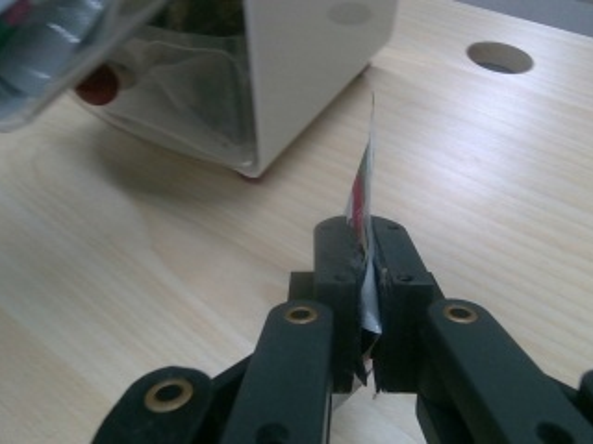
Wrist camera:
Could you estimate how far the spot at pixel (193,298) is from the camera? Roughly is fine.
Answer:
16 centimeters
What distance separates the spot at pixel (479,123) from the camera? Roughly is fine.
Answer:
24 centimeters
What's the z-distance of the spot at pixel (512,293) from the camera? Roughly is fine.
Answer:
16 centimeters
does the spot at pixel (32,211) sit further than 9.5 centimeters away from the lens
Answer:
yep
